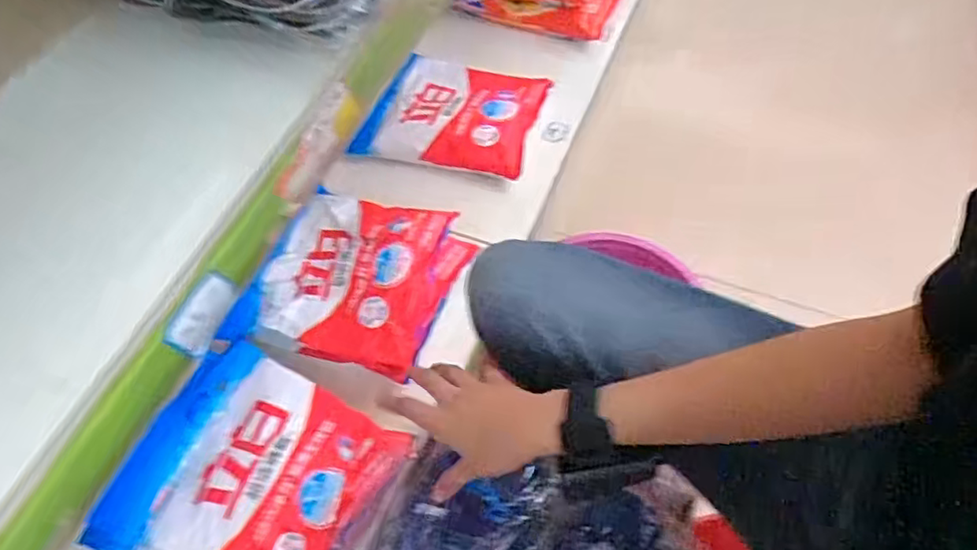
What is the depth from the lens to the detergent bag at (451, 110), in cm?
108.7
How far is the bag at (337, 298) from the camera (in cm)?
86.1
